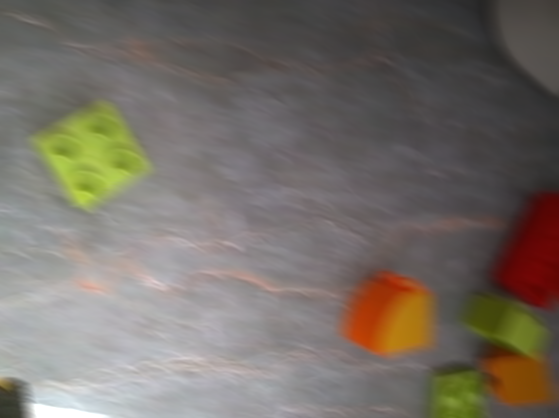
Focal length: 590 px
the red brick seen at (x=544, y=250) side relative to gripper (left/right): right
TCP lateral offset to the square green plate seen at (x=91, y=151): 7.8 cm left
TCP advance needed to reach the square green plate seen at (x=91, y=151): 13.9 cm
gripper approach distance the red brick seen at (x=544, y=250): 23.0 cm
